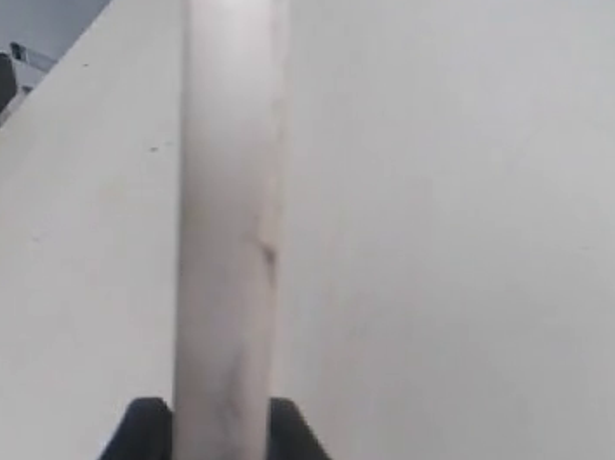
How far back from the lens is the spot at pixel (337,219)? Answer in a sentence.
In camera coordinates, the spot at pixel (337,219) has a depth of 38.1 cm.
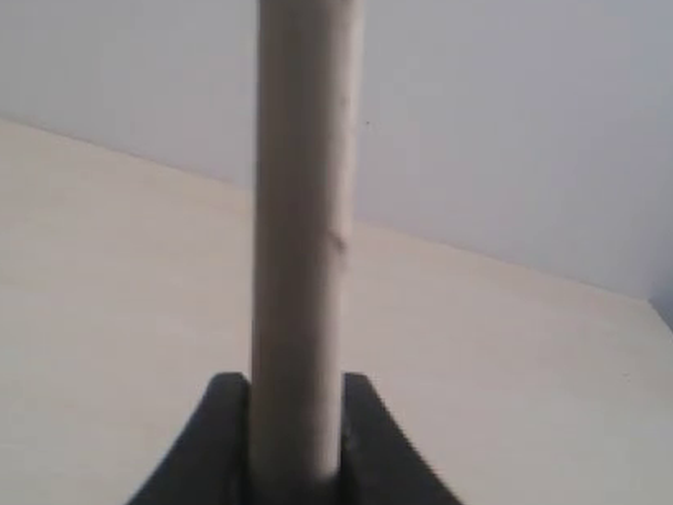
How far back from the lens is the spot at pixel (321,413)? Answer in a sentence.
In camera coordinates, the spot at pixel (321,413) has a depth of 8.9 cm.
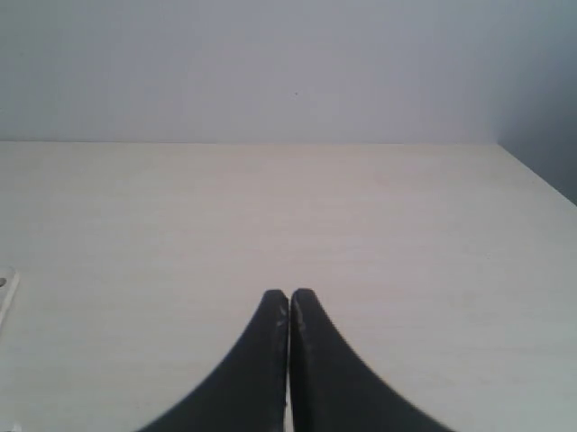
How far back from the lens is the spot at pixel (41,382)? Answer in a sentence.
In camera coordinates, the spot at pixel (41,382) has a depth of 31.6 cm.
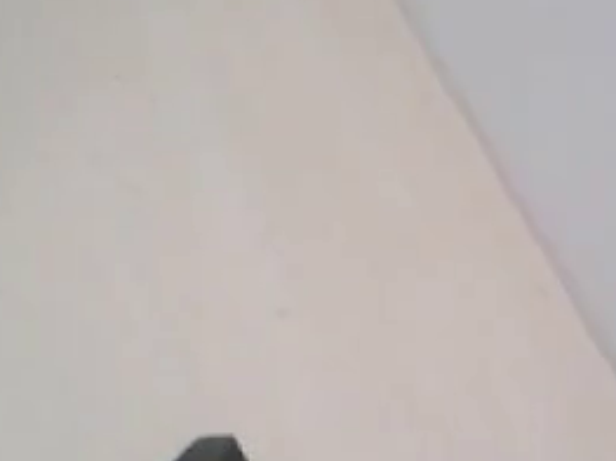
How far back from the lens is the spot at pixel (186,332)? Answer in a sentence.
In camera coordinates, the spot at pixel (186,332) has a depth of 36.0 cm.
